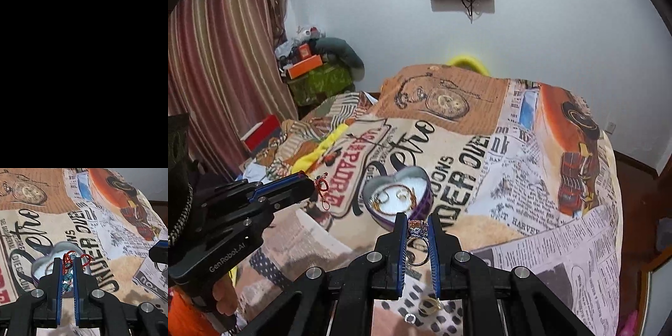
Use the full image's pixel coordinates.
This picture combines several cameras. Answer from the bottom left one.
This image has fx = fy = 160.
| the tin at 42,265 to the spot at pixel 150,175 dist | 1890 mm. |
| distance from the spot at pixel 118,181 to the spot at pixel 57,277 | 733 mm. |
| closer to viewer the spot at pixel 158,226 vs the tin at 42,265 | The tin at 42,265. |
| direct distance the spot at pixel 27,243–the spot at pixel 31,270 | 80 mm. |
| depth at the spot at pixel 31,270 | 247 mm. |
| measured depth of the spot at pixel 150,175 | 1648 mm. |
